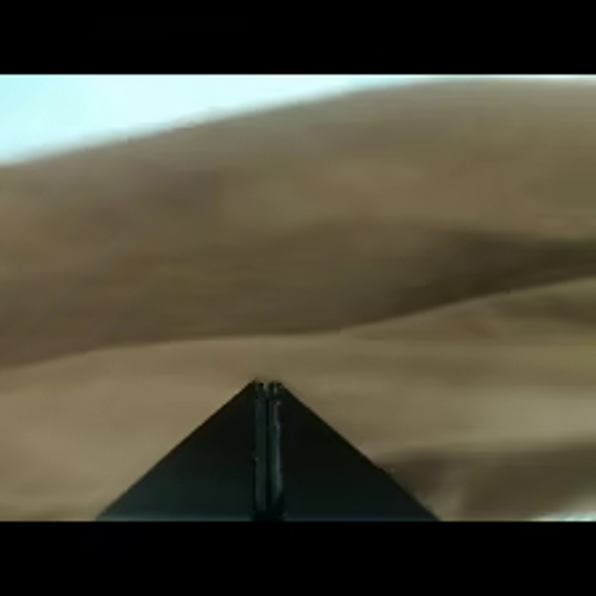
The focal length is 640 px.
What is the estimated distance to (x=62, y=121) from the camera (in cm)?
23.0

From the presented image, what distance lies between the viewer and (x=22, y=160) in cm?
22.3

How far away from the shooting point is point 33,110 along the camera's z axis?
22.5 cm
